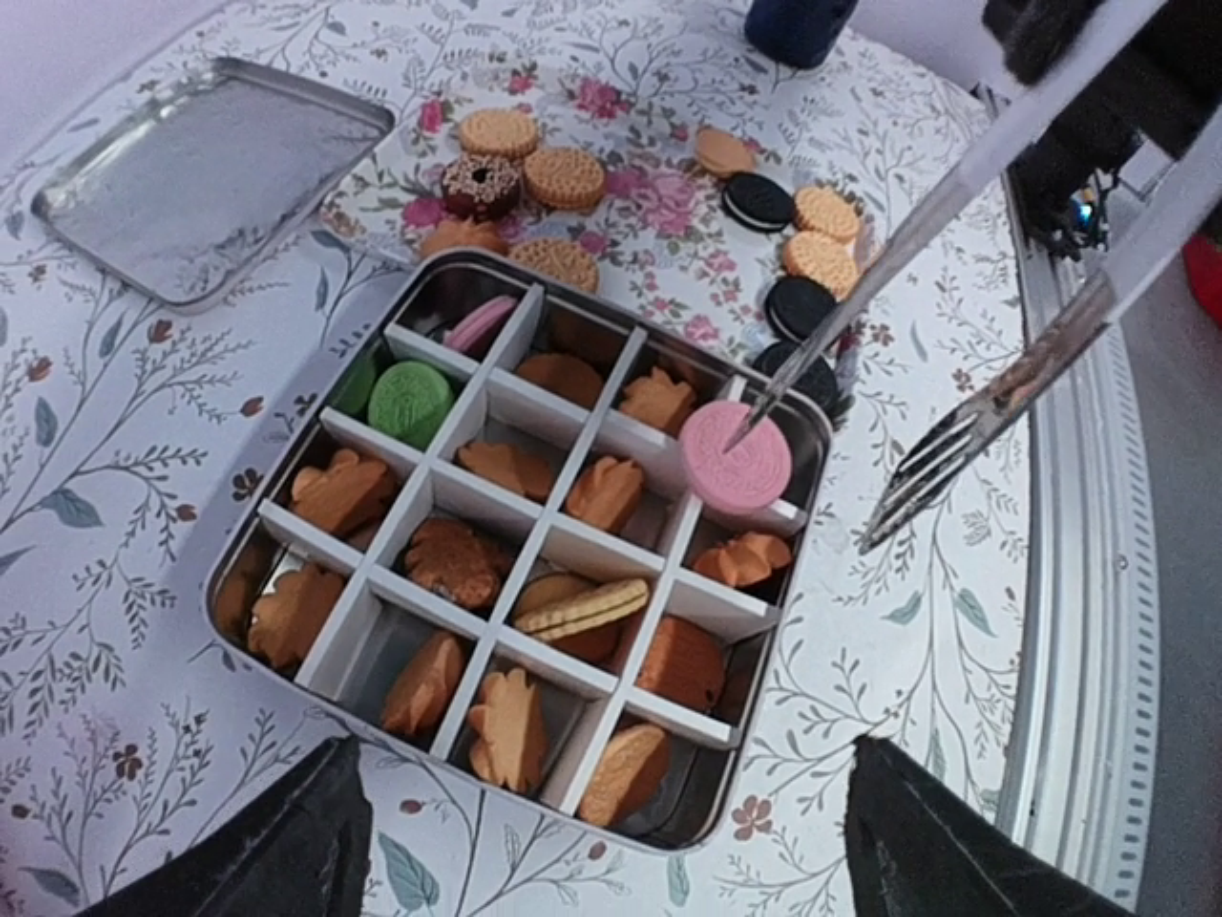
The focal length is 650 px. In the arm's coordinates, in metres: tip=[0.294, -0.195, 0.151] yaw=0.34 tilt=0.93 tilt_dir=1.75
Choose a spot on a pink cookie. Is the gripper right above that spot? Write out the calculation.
Pink cookie: pixel (745, 478)
Spot straight below the gripper: (531, 763)
Error right in the image ≈ 0.071 m
Error up in the image ≈ 0.099 m
Image right, in the arm's axes = (cos(yaw), sin(yaw)) = (cos(0.34), sin(0.34)) = (0.943, 0.333)
Image up, in the arm's axes = (-sin(yaw), cos(yaw)) = (-0.333, 0.943)
Move = error right · image right + error up · image up = 0.071 · (0.943, 0.333) + 0.099 · (-0.333, 0.943) = (0.034, 0.117) m
Goal = tip + move = (0.294, -0.195) + (0.034, 0.117) = (0.328, -0.078) m
Distance to move = √(0.034² + 0.117²) = 0.122 m
Lined up (within 0.02 m)? 0.122 ≥ 0.02, so no
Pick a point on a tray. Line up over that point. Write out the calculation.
Tray: pixel (210, 172)
Spot straight below the gripper: (531, 763)
Error right in the image ≈ -0.211 m
Error up in the image ≈ 0.295 m
Image right, in the arm's axes = (cos(yaw), sin(yaw)) = (cos(0.34), sin(0.34)) = (0.943, 0.333)
Image up, in the arm's axes = (-sin(yaw), cos(yaw)) = (-0.333, 0.943)
Move = error right · image right + error up · image up = -0.211 · (0.943, 0.333) + 0.295 · (-0.333, 0.943) = (-0.297, 0.208) m
Goal = tip + move = (0.294, -0.195) + (-0.297, 0.208) = (-0.003, 0.013) m
Distance to move = √((-0.297)² + 0.208²) = 0.363 m
Lined up to begin with (within 0.02 m)? 0.363 ≥ 0.02, so no
